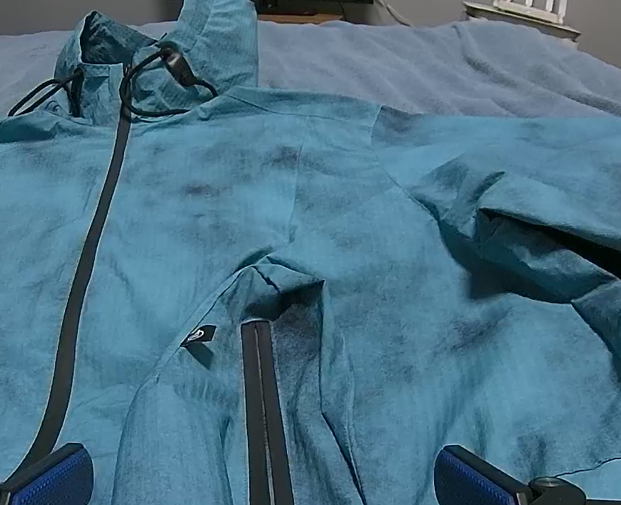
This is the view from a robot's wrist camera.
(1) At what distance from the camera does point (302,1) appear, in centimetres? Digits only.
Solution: 200.0
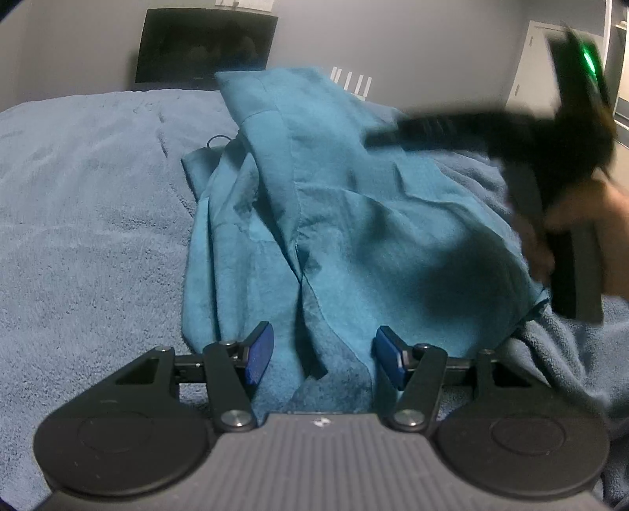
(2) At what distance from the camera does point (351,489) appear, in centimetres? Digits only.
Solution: 4.1
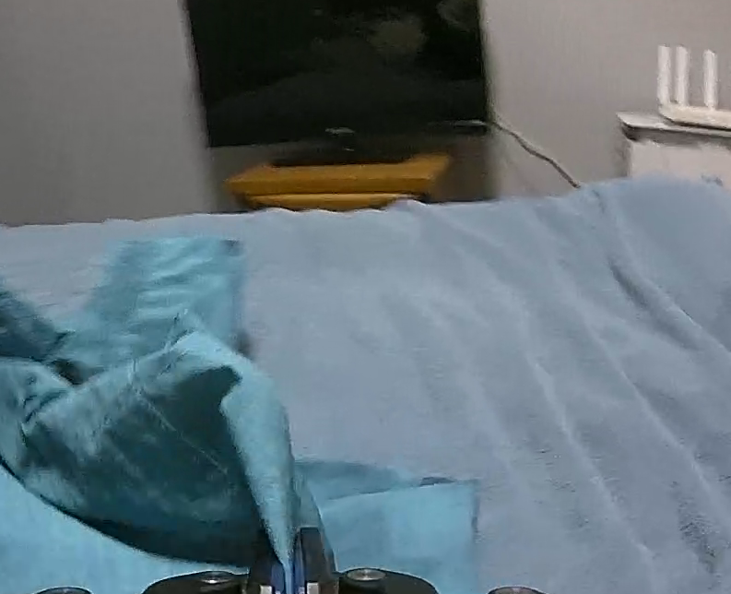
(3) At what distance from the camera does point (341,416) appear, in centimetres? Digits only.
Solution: 49.2
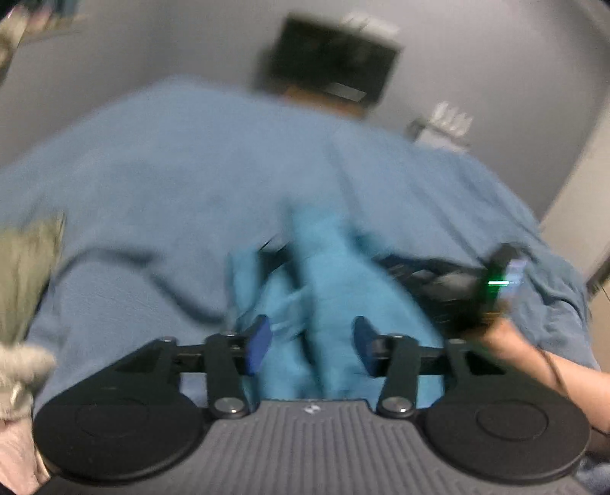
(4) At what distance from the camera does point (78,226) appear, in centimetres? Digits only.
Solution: 32.1
